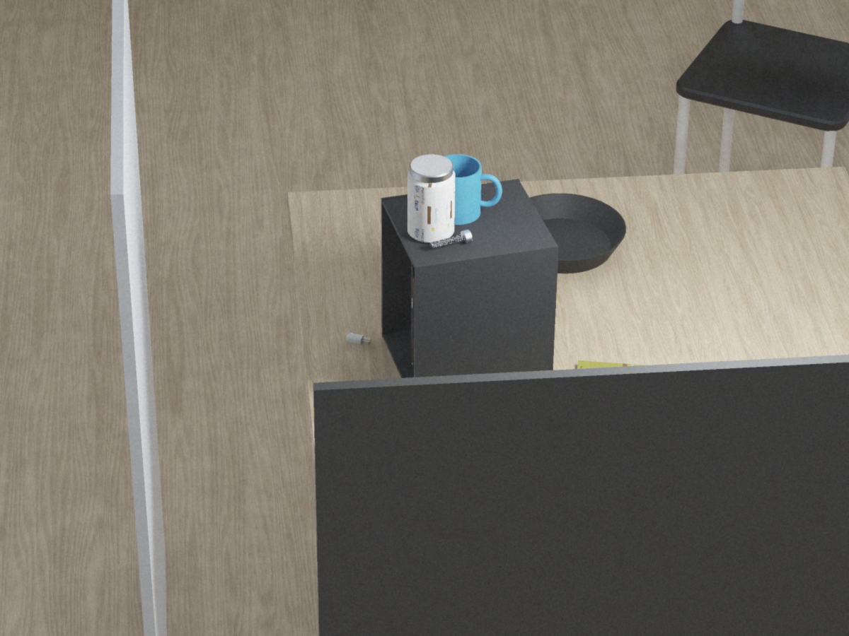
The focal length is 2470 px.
### Of the plug seen at 358,338 and the surface at 487,168, which lies nearer to the camera?
plug seen at 358,338

### Of the surface at 542,221 and the surface at 299,362, which lies nearer to the camera?
surface at 542,221

### From the viewpoint of this shot, is the jar seen at 431,198 under 8 m away? Yes or no?
yes

### Please tell me the depth of the bolt seen at 461,237 as seen from the camera. Report lengths in metres. Digits only.
4.18

### which is deeper the surface at 570,248 or the surface at 524,485
surface at 570,248

### Would you say the surface at 643,622 sits under 8 m away from the camera? Yes or no?
yes

### Work out how far the bolt seen at 461,237 is from the plug seen at 358,338. Report lengths in metres. Digits only.
0.36

### How much distance separates the camera from the surface at 418,328 in metres? Digits only.
4.21

